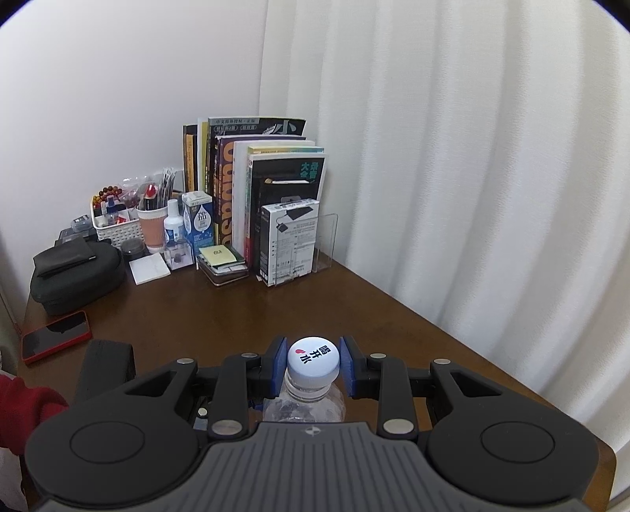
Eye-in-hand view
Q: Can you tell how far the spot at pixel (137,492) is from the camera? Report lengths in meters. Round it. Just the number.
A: 0.03
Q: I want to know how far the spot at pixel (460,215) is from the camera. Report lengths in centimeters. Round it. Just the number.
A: 44
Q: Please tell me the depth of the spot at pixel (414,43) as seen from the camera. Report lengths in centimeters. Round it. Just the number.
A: 38
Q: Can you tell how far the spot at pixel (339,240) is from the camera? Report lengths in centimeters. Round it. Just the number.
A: 65
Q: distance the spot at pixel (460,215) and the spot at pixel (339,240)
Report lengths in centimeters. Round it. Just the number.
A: 28
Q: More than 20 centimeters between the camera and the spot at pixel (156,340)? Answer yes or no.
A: yes
